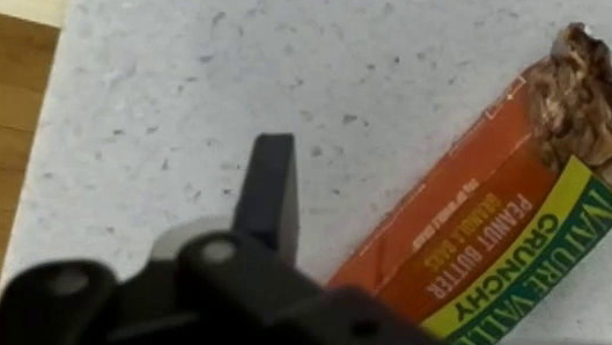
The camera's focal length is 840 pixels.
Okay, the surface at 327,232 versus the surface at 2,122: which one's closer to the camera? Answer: The surface at 327,232
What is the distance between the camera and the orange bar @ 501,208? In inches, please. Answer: Approx. 8.3 inches
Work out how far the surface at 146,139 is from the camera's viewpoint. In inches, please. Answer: Approx. 8.4 inches
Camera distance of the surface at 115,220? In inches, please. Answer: Approx. 8.8 inches
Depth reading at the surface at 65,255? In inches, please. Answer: Approx. 8.9 inches
